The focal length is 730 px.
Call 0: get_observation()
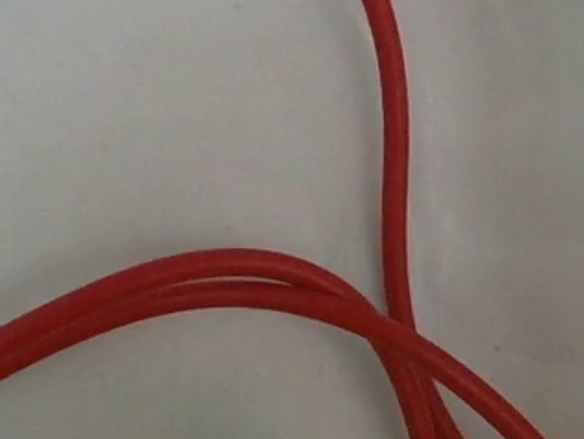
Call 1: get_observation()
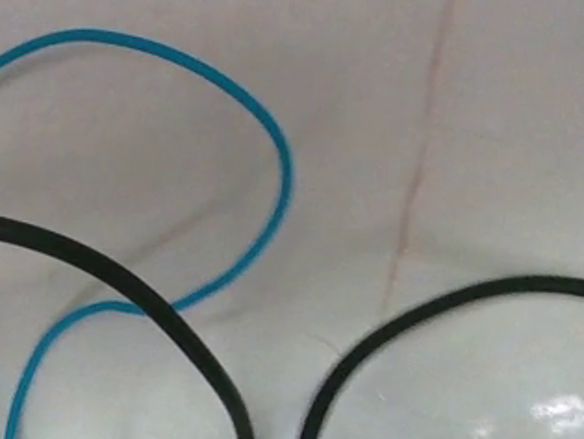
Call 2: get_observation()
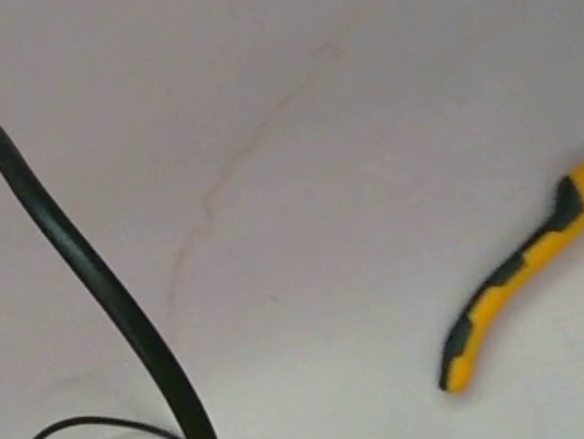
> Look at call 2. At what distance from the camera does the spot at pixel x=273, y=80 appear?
303 mm
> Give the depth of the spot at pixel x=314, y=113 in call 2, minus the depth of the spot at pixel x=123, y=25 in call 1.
175 mm
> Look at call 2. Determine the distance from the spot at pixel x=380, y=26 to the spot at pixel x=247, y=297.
120 mm
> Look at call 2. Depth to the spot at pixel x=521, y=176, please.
285 mm
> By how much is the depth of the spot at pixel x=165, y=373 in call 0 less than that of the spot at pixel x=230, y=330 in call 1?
45 mm
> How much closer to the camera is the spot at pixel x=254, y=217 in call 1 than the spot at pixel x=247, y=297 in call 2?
160 mm
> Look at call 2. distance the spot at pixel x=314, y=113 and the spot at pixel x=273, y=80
22 mm
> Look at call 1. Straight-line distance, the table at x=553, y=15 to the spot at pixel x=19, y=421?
119 mm
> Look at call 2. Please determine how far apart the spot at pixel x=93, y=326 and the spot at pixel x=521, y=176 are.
179 mm
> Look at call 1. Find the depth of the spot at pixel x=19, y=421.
134 mm
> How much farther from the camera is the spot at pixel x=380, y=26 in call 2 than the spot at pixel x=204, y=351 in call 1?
170 mm
